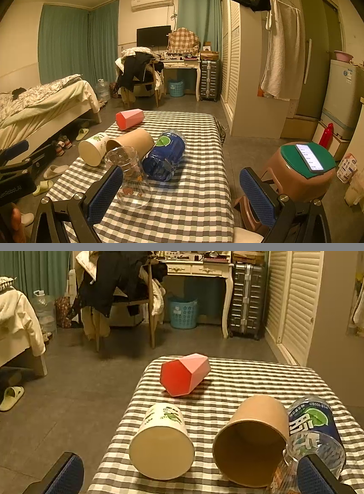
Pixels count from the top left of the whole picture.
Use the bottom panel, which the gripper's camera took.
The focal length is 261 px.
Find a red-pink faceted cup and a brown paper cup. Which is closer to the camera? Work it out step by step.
Red-pink faceted cup: pixel (185, 374), depth ≈ 42.9 cm
Brown paper cup: pixel (250, 441), depth ≈ 32.6 cm
Compare the depths: 32.6 < 42.9
Answer: brown paper cup
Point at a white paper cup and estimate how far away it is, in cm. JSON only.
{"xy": [161, 448], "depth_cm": 26.8}
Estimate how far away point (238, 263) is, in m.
2.18
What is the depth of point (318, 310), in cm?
116.8
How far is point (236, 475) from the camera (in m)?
0.28
